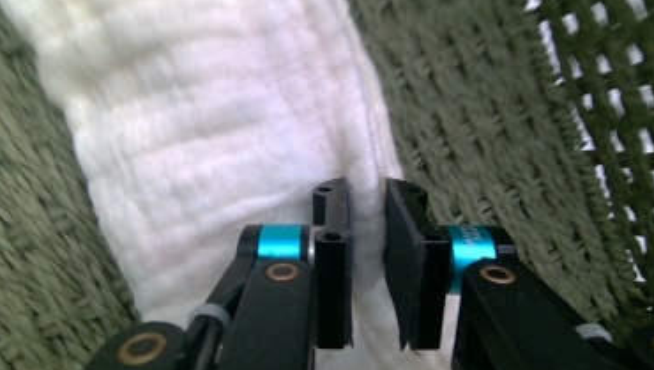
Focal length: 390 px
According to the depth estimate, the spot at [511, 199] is 12.9 cm from the camera.
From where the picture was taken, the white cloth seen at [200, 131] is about 8.8 cm away.
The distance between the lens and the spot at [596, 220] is 13.7 cm.
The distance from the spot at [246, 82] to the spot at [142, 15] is 3.0 cm.
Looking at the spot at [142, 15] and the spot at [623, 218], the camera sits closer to the spot at [142, 15].
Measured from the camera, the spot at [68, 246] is 9.9 cm away.
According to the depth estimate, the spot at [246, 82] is 10.7 cm from the camera.
